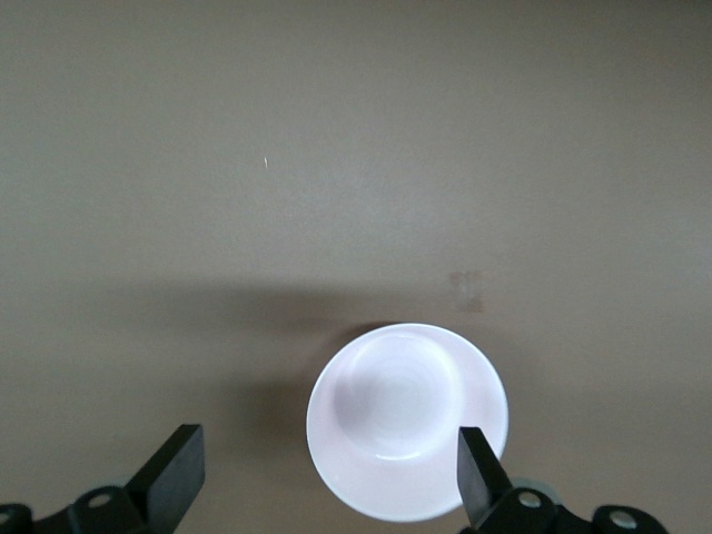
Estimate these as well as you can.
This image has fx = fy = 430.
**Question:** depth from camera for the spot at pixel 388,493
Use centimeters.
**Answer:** Depth: 27.4 cm.

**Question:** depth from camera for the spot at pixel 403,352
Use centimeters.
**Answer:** It's roughly 29.6 cm from the lens.

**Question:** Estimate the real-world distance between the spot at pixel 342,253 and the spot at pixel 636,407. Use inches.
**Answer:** roughly 9.6 in

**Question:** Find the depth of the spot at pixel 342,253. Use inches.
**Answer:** The camera is 11.5 in from the spot at pixel 342,253.

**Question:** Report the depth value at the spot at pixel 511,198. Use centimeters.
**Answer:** Somewhere near 29.8 cm.

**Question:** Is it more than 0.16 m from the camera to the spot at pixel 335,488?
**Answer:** Yes

